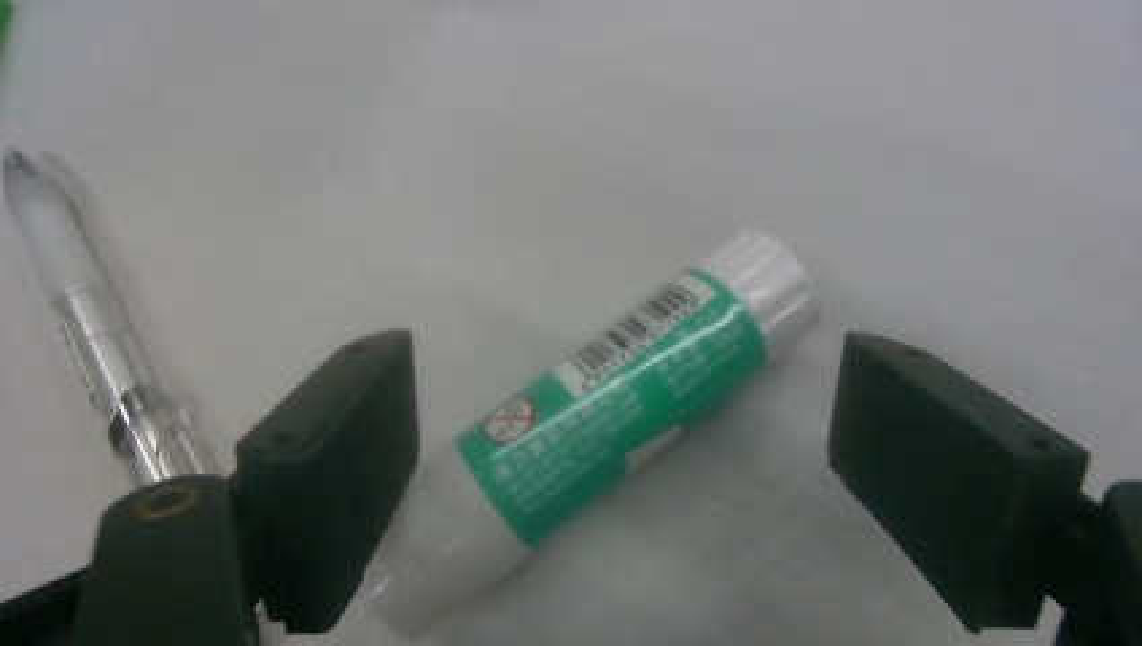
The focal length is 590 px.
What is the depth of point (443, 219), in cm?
14.6
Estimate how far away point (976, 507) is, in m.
0.067
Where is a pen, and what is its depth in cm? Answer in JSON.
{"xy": [157, 442], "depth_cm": 12.1}
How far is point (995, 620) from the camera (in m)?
0.066
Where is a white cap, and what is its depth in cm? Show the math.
Pixel: (755, 265)
Edges: (730, 240), (802, 334)
Apparent size = √((802 - 730)² + (334 - 240)²) = 118 px
Physical size ≈ 2.2 cm
Distance from the camera = focal length · physical size / apparent size = 590 · 2.2 / 118 = 11.0 cm
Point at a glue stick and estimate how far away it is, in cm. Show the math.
Pixel: (596, 415)
Edges: (372, 591), (790, 256)
Apparent size = √((790 - 372)² + (591 - 256)²) = 536 px
Physical size ≈ 9.4 cm
Distance from the camera = focal length · physical size / apparent size = 590 · 9.4 / 536 = 10.3 cm
